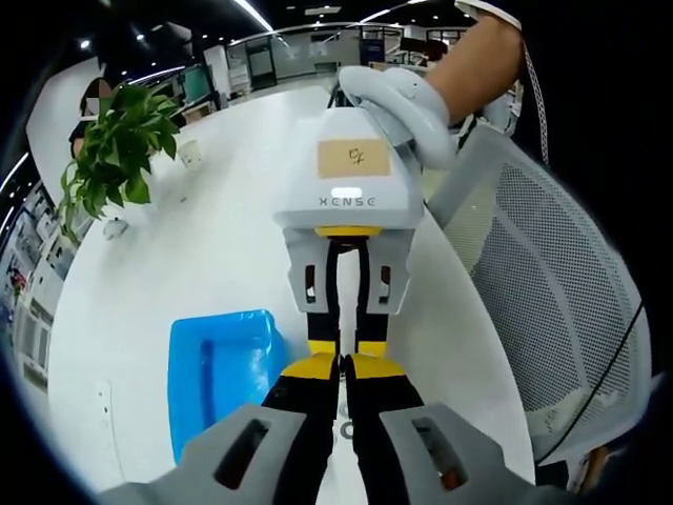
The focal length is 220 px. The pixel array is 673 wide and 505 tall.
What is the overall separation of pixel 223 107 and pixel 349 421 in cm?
180.8

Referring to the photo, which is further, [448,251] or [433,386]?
[448,251]

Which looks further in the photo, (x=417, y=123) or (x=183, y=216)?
(x=183, y=216)

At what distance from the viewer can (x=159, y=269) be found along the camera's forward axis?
0.294m

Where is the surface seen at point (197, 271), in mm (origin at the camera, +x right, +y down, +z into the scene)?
(-218, 29, 286)

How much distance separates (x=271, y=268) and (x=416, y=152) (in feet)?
0.784

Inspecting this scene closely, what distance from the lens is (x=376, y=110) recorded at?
78 mm

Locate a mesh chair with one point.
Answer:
[547, 296]

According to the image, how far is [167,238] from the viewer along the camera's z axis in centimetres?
34.1

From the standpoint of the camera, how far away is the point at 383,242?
5.51 inches

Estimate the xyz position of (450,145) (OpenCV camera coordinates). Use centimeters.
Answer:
(4.5, -4.4, 7.5)

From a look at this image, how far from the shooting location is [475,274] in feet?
1.010

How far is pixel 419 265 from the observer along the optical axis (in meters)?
0.268

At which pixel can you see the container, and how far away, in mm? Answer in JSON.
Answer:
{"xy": [216, 368], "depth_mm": 196}

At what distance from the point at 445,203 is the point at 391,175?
0.283m

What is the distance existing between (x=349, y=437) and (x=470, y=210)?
329 mm

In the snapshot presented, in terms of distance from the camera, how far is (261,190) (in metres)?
0.396

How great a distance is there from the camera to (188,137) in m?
0.815

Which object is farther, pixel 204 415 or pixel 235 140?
pixel 235 140
